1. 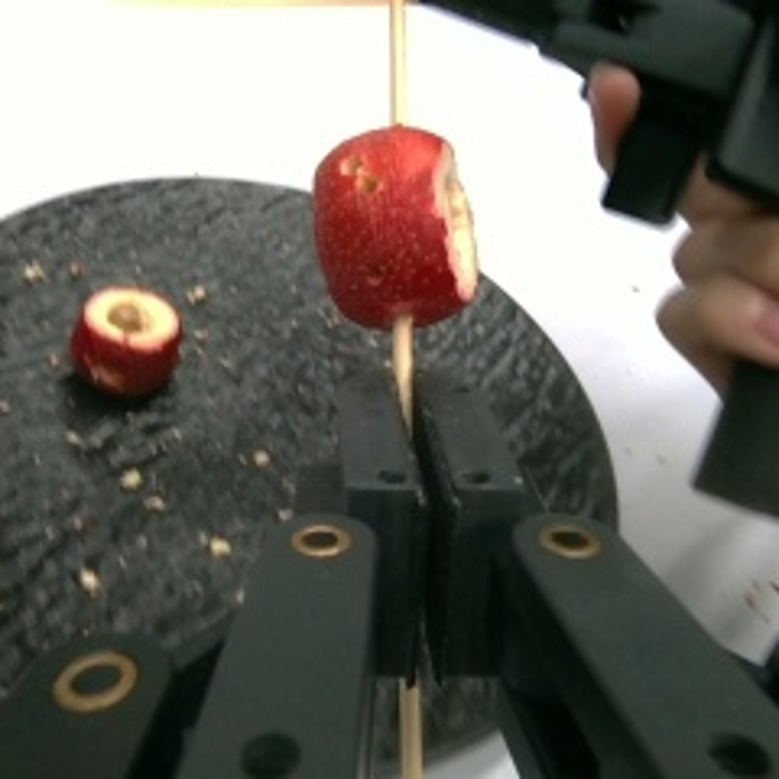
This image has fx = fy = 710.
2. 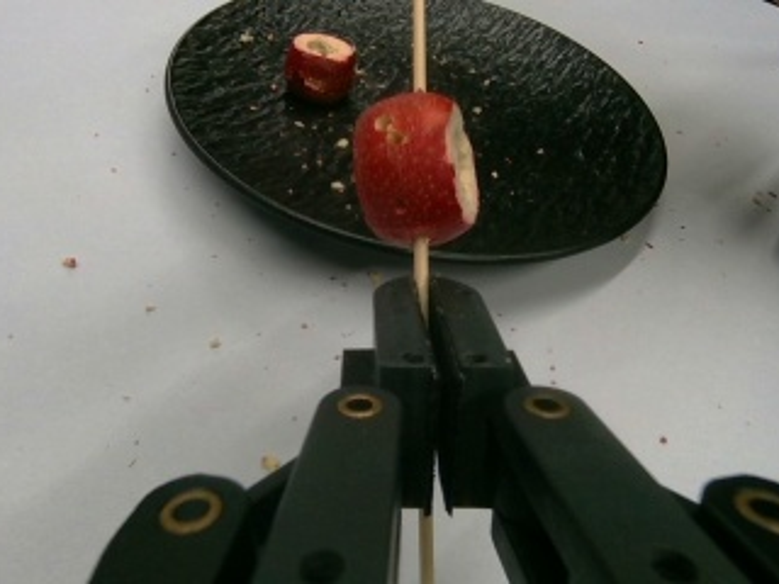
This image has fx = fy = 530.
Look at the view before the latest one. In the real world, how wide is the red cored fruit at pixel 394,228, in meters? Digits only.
0.021
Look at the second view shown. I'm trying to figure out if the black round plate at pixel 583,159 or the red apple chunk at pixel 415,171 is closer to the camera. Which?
red apple chunk
